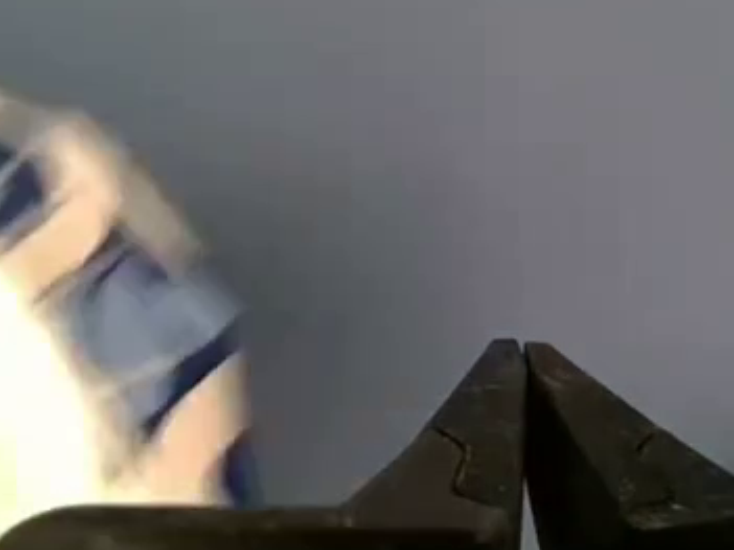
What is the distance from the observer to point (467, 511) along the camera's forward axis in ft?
0.186

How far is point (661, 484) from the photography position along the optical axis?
59mm

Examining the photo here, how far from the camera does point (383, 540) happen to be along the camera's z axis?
0.113 feet

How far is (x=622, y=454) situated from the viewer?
0.065 meters

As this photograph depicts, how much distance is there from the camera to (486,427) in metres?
0.073

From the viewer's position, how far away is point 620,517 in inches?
2.19

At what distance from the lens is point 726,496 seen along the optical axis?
56 mm

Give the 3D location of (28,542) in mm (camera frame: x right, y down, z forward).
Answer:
(-17, 13, 37)

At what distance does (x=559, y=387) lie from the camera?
0.083m

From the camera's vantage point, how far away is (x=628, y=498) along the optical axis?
0.187 feet
